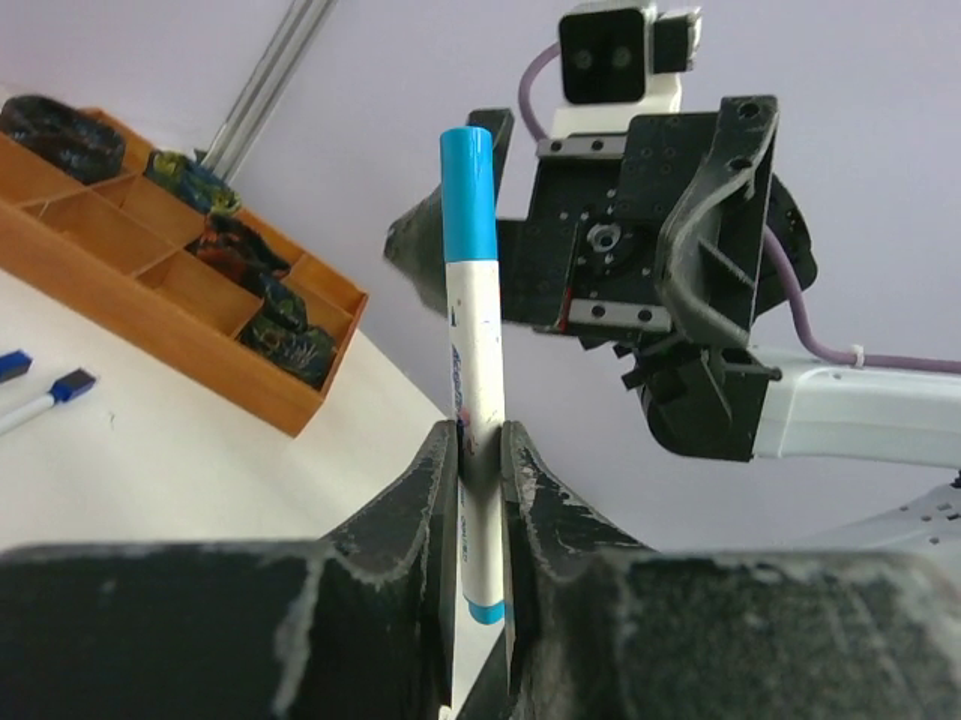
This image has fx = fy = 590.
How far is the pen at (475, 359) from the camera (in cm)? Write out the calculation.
True size ~ 12.0 cm
Edge pixels: (464, 127), (489, 623)
Apparent size = sqrt((489 - 464)**2 + (623 - 127)**2) = 497 px
Depth = focal length * true size / apparent size = 590 * 12.0 / 497 = 14.2 cm
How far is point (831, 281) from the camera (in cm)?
63.1
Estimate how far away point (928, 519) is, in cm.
38.0
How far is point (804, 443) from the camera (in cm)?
33.8
